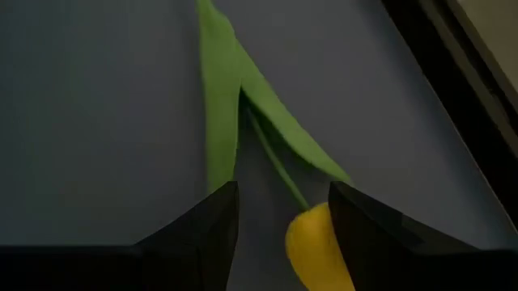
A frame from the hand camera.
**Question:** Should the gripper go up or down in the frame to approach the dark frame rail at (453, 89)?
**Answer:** up

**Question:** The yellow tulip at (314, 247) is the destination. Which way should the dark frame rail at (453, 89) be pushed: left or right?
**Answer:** left

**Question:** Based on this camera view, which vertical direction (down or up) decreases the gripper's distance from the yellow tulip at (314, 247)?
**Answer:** down

